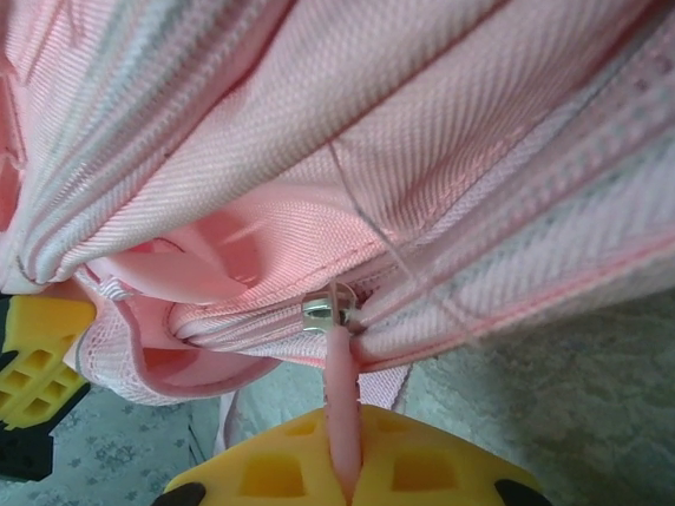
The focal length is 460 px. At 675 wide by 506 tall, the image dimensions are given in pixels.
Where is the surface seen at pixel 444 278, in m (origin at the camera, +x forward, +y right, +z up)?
(0.078, 0.018, -0.004)

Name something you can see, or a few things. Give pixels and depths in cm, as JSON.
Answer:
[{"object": "silver slider", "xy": [328, 310], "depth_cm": 9.9}]

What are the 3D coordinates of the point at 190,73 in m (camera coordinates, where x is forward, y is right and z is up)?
(0.073, -0.023, 0.028)

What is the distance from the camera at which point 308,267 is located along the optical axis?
10.4 centimetres

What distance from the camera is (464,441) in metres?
0.074

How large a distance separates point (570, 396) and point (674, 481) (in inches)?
0.73

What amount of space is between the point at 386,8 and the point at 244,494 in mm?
68

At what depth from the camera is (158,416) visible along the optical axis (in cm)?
63.8

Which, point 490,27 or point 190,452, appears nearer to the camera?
point 490,27

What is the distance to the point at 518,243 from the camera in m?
0.067

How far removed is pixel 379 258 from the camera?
0.093m

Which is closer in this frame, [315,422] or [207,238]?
[315,422]

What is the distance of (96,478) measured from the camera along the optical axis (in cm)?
60.1

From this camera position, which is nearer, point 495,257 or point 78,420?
point 495,257

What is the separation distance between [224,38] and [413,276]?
0.164 feet

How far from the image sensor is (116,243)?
105 millimetres

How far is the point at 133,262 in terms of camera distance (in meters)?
0.116

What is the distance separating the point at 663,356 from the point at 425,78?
0.171 feet
